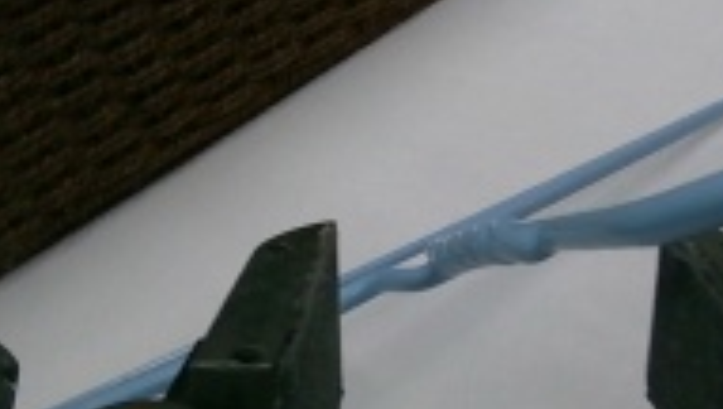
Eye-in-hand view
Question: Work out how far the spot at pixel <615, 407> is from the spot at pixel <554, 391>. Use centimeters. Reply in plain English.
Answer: approx 1.7 cm

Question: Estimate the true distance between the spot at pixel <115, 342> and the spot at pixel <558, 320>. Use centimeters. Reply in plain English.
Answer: It's about 15.1 cm.

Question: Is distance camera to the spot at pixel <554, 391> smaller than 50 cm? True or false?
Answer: true

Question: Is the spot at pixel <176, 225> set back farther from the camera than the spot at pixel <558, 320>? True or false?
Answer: true

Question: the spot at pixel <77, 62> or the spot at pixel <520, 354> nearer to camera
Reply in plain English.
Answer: I'd say the spot at pixel <520, 354>.

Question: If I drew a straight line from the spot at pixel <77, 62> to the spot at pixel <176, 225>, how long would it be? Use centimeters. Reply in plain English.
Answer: approx 7.2 cm

